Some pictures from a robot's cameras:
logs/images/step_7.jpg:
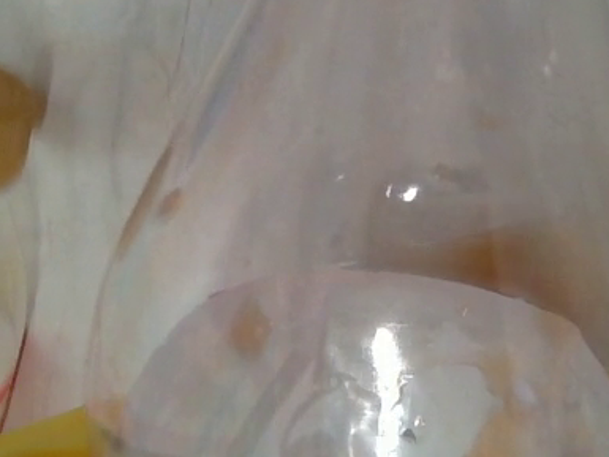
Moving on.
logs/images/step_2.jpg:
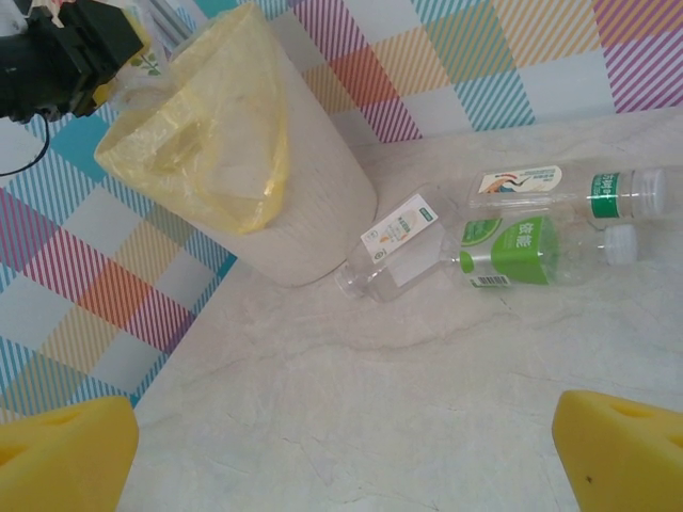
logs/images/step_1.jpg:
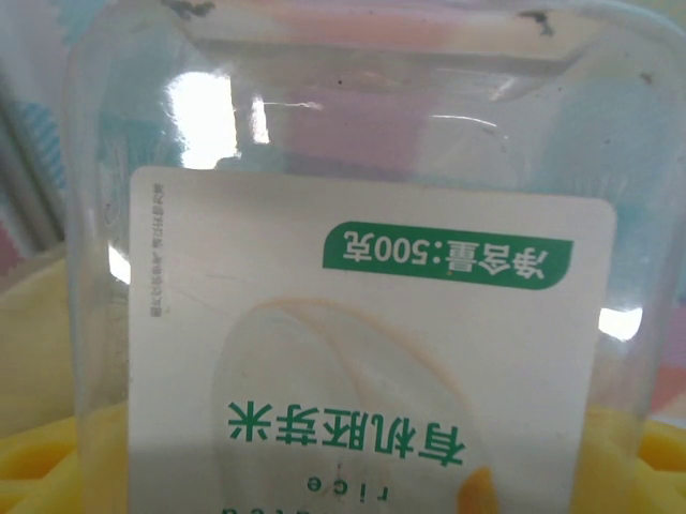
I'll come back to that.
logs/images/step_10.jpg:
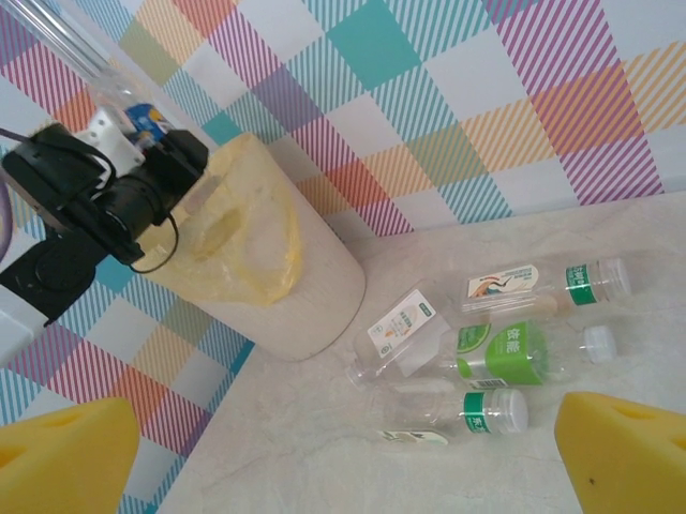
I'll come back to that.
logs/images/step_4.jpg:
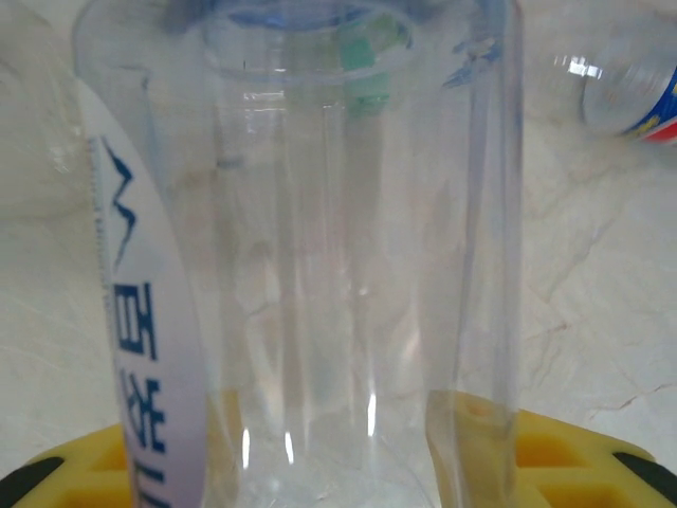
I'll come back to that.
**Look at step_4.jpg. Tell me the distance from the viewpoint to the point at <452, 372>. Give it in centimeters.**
Close to 21.2 cm.

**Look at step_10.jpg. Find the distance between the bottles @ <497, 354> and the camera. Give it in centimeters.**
Depth: 40.6 cm.

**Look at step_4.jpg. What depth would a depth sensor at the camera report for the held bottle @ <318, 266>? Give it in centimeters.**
20.4 cm.

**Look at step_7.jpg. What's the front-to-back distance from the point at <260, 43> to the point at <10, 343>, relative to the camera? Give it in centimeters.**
Approximately 7.7 cm.

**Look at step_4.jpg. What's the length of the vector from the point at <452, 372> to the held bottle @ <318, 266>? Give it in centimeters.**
Around 8.7 cm, point to point.

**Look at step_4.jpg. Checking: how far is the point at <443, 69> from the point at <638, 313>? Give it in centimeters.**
Around 17.2 cm, point to point.

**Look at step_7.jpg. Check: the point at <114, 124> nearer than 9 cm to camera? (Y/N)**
N

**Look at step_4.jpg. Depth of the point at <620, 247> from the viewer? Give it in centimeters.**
Around 23.1 cm.

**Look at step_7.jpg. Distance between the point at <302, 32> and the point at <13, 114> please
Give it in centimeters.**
They're about 6.5 cm apart.

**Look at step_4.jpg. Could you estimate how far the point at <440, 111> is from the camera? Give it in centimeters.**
Roughly 22.3 cm.

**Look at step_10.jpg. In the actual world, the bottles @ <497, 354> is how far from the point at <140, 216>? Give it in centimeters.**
About 38.0 cm apart.

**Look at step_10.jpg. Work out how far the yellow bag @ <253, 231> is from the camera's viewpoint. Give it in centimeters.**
I'd say 53.9 cm.

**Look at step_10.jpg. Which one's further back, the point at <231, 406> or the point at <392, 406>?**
The point at <231, 406> is the farther one.

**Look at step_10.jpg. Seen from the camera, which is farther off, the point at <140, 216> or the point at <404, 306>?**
The point at <404, 306>, by depth.

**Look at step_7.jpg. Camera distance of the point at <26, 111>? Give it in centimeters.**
Depth: 13.6 cm.

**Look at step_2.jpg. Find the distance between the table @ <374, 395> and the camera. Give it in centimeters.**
42.9 cm, roughly.

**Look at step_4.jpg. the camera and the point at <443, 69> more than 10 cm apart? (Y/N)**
Y

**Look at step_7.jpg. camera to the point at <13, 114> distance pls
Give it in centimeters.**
It's 13.2 cm away.

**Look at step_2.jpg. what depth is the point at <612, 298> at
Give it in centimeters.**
I'd estimate 34.9 cm.

